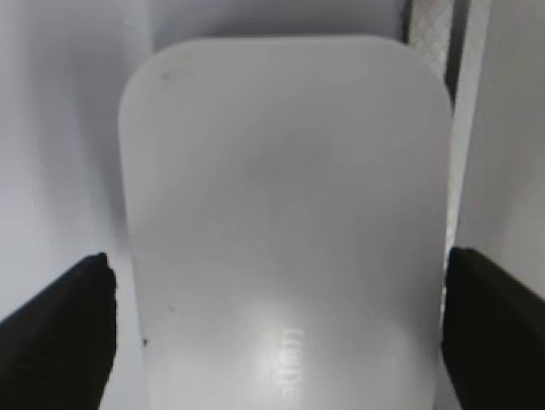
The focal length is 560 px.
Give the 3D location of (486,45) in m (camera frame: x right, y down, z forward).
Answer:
(0.053, -0.039, 0.137)

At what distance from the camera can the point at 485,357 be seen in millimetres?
100

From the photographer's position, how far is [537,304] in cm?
9.4

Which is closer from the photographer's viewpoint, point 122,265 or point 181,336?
point 181,336

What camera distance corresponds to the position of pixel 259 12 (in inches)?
4.91

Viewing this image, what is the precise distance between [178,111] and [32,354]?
0.154 feet

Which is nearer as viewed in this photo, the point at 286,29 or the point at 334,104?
the point at 334,104

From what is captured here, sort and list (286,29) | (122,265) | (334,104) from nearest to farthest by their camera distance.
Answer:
(334,104), (286,29), (122,265)

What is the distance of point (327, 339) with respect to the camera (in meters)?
0.12

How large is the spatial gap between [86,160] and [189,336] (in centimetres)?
5.1

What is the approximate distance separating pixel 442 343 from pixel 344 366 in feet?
0.07

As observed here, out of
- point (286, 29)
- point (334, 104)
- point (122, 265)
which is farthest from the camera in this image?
point (122, 265)

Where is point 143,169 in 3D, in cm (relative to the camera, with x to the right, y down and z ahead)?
(-2.5, -0.7, 10.9)

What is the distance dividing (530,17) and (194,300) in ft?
0.34

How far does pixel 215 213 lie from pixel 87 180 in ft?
0.15

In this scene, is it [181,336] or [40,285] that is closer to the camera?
[181,336]

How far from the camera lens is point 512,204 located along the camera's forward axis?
155 millimetres

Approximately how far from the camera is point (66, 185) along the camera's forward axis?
0.467 feet

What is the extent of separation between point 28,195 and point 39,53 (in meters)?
0.04

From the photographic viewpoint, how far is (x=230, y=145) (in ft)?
0.35

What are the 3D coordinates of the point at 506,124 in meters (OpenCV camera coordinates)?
(0.061, -0.021, 0.145)

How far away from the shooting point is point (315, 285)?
0.12 metres

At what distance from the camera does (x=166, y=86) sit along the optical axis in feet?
0.34
